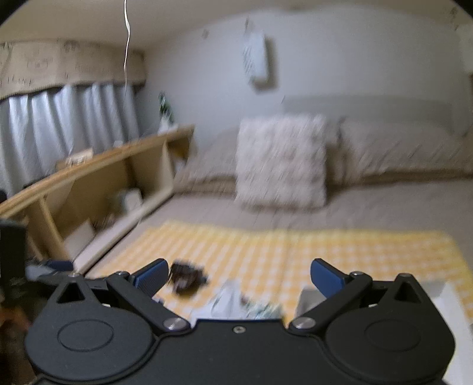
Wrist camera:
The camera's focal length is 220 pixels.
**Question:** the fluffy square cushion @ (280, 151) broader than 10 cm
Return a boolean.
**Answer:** True

